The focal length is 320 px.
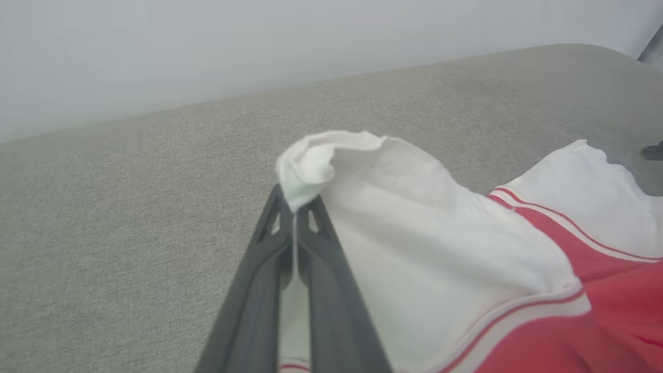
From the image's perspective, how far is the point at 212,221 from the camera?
254 millimetres

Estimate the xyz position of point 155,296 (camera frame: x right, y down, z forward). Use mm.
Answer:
(-121, 76, 213)

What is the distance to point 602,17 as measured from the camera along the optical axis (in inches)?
29.54

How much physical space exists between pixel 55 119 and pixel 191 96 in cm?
22.3

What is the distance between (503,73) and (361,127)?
0.814 ft

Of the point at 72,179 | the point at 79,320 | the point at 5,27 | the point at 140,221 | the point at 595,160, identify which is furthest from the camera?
the point at 5,27

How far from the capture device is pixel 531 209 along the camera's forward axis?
266 mm

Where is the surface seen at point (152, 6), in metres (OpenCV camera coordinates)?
(-0.256, -0.257, 0.417)

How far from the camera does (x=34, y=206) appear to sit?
0.26 meters

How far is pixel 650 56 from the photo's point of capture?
3.138 ft

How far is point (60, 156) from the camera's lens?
30.7 cm

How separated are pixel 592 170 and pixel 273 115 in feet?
1.06

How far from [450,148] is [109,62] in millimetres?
499

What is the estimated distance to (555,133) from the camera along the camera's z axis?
345 millimetres

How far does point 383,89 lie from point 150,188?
0.29m

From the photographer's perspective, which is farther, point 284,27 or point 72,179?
point 284,27

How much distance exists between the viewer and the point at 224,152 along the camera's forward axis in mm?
309

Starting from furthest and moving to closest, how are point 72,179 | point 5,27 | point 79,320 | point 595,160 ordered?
1. point 5,27
2. point 595,160
3. point 72,179
4. point 79,320

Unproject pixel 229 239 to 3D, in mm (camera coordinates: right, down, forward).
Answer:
(-79, 41, 244)

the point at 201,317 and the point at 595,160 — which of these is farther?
the point at 595,160

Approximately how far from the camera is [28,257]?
8.93 inches

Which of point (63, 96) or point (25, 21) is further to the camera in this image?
point (63, 96)

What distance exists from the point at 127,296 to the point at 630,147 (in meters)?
0.49
